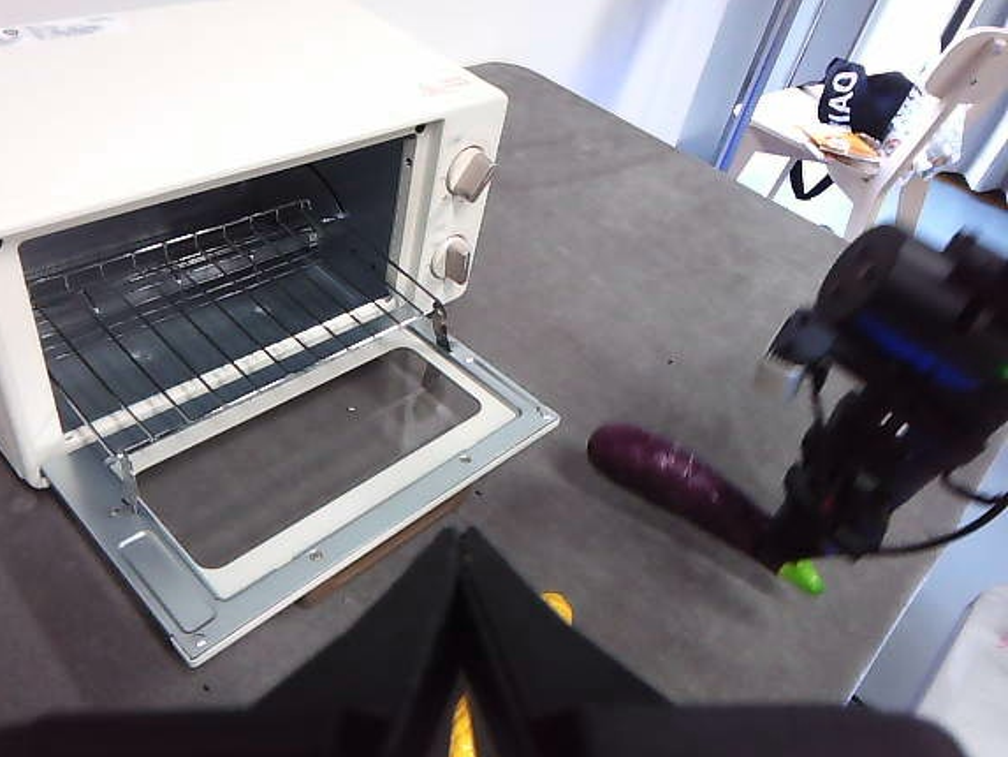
Prompt: Planning a pinch grasp on the dark purple eggplant: how wide is it?
Response: The span of the dark purple eggplant from edge to edge is 4 cm.

Prompt: how big is the dark purple eggplant lengthwise
Response: At full length, the dark purple eggplant measures close to 13 cm.

Prompt: Give the depth of the dark purple eggplant relative to the camera.
Response: The camera sees the dark purple eggplant at a depth of 55 cm.

